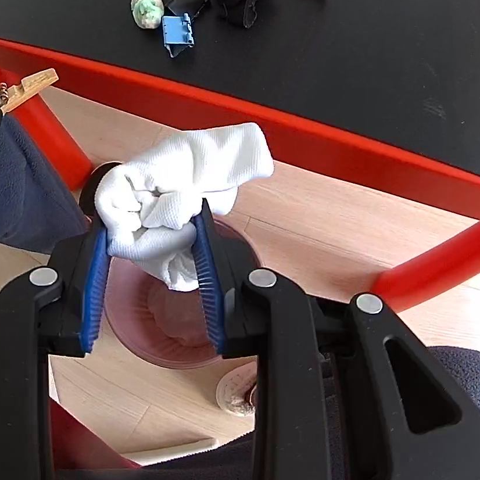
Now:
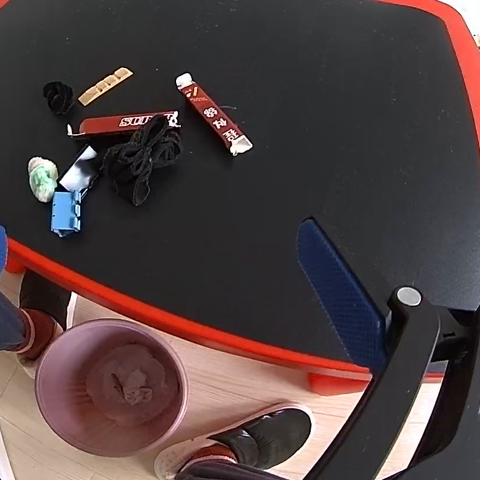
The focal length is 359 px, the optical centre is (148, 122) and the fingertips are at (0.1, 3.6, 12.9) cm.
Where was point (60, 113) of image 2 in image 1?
out of view
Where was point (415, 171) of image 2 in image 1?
out of view
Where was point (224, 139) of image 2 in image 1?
out of view
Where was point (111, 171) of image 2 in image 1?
out of view
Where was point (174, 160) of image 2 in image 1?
out of view
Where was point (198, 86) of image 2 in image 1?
out of view
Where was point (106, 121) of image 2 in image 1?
out of view
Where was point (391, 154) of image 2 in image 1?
[459, 14]
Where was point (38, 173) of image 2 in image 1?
[143, 3]
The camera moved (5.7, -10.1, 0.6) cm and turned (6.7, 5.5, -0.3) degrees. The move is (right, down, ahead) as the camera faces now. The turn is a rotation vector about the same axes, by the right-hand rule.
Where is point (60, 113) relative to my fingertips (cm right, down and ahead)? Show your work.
In image 1: out of view, so can't triangulate
Depth ~ 33.1 cm
Right of the camera ~ -8.3 cm
Down from the camera ~ -0.9 cm
Offset = (right, down, depth) - fingertips = (-8.3, -0.9, 33.1) - (0.1, 3.6, 12.9) = (-8.4, -4.5, 20.2) cm
Between the fingers? no
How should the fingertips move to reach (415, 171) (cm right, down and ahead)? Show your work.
In image 1: out of view, so can't triangulate
Depth ~ 24.0 cm
Right of the camera ~ 22.6 cm
Down from the camera ~ 4.1 cm
Offset = (right, down, depth) - fingertips = (22.6, 4.1, 24.0) - (0.1, 3.6, 12.9) = (22.5, 0.5, 11.1) cm
Between the fingers? no
